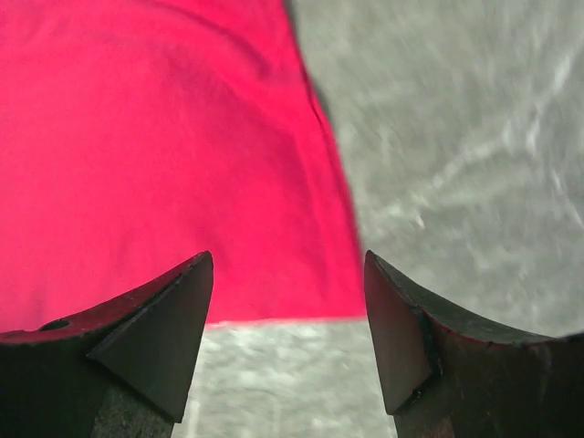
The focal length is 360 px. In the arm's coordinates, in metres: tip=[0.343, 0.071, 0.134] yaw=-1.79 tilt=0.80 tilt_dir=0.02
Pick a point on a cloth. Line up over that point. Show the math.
Cloth: pixel (167, 136)
Going straight down, the gripper lands at: (334, 224)
Error right in the picture ~ -0.136 m
Error up in the picture ~ 0.068 m
Picture right, in the arm's axes = (cos(yaw), sin(yaw)) = (cos(-1.79), sin(-1.79)) = (-0.217, -0.976)
Picture up, in the arm's axes = (-sin(yaw), cos(yaw)) = (0.976, -0.217)
Move = error right * picture right + error up * picture up = -0.136 * (-0.217, -0.976) + 0.068 * (0.976, -0.217) = (0.096, 0.118) m
Goal = tip + move = (0.343, 0.071) + (0.096, 0.118) = (0.439, 0.189) m
Length of the move = sqrt(0.096**2 + 0.118**2) = 0.152 m
Lined up already (within 0.02 m)? 0.152 >= 0.02, so no
